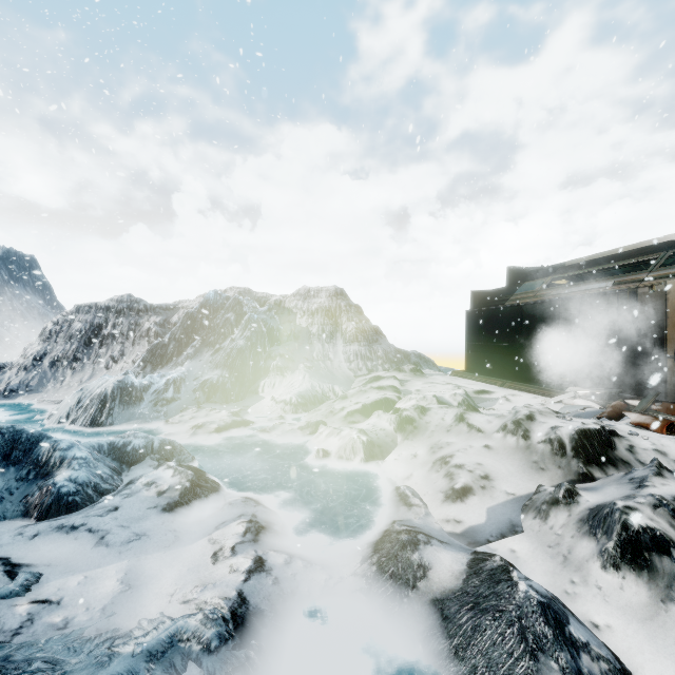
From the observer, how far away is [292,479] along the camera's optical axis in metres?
7.12

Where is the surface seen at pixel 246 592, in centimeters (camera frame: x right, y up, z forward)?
(-95, -266, 353)

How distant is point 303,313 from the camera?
19.2 meters

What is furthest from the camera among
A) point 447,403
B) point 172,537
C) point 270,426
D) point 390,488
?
point 270,426

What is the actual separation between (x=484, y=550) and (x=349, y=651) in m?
2.15

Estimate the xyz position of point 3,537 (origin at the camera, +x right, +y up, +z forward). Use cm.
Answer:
(-447, -268, 452)

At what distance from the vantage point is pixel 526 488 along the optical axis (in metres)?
5.11

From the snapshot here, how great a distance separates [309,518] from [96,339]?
59.6ft

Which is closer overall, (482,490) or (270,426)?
(482,490)

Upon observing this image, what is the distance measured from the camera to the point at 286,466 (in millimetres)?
7742

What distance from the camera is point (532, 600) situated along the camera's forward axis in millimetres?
2754

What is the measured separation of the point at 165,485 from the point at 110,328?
16408 mm

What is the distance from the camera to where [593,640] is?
266cm

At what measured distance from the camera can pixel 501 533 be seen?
445 cm

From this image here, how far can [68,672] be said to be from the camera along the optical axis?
2.62 metres

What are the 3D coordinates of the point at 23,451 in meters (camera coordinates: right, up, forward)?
(-5.50, -2.01, 5.92)

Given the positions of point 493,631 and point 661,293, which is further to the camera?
point 661,293

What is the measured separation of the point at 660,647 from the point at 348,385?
40.2 ft

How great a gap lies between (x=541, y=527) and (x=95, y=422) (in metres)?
11.5

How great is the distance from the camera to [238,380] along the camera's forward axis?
14078 mm

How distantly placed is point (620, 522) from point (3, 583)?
21.3 feet

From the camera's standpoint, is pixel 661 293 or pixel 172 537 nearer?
pixel 172 537

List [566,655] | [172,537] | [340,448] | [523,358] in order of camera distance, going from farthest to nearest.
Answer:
[523,358]
[340,448]
[172,537]
[566,655]
